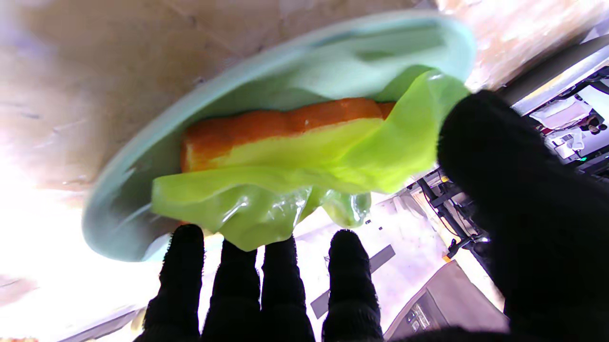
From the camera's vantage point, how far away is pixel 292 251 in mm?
113

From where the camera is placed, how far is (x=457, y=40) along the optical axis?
0.417 ft

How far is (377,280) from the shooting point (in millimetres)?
725

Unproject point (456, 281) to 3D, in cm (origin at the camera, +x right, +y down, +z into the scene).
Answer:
(56.5, 38.9, 89.0)

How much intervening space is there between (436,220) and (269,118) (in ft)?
3.844

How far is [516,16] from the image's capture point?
13.7 cm

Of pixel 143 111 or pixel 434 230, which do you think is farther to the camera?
pixel 434 230

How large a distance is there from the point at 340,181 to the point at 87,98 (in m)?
0.080

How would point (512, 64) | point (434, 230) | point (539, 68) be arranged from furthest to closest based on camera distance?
point (434, 230), point (539, 68), point (512, 64)

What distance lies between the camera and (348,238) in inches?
4.36

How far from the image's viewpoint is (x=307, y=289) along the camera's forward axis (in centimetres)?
59.9

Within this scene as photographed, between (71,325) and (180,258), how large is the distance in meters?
0.346

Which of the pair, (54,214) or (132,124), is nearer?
(132,124)

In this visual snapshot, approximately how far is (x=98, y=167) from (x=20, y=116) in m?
0.032

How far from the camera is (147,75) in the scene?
68 millimetres

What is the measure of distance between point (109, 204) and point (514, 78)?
1.100 feet

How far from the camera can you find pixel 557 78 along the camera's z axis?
23.8 cm

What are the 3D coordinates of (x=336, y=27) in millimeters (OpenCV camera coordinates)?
(13, -43, 79)

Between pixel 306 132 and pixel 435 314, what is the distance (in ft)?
3.018

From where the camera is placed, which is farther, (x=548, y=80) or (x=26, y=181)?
(x=548, y=80)

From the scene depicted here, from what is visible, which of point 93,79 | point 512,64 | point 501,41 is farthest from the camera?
point 512,64

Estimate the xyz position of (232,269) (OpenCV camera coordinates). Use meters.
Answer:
(-0.022, 0.037, 0.097)

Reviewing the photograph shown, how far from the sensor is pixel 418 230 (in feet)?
3.163
